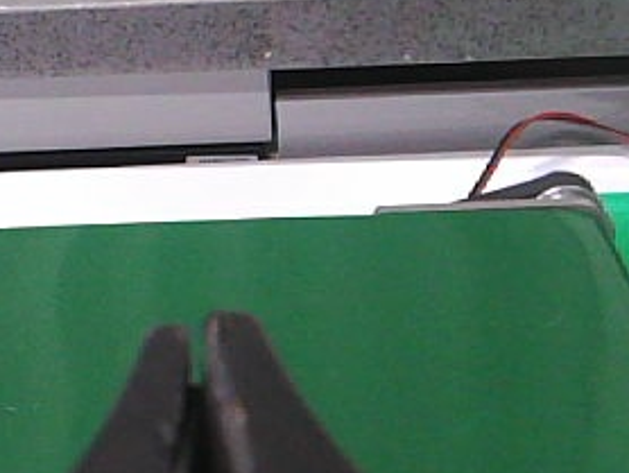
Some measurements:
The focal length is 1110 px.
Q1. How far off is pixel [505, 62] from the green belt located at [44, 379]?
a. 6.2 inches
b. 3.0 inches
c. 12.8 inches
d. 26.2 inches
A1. c

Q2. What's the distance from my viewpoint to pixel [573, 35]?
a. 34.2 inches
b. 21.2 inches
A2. b

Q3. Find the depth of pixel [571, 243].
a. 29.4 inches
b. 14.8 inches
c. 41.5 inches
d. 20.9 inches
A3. b

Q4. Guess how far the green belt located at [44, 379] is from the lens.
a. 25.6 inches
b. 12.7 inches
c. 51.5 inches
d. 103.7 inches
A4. b

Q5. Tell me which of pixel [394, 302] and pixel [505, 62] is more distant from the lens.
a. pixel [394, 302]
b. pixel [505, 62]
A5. b

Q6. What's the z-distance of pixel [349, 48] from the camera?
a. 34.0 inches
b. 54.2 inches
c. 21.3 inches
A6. c

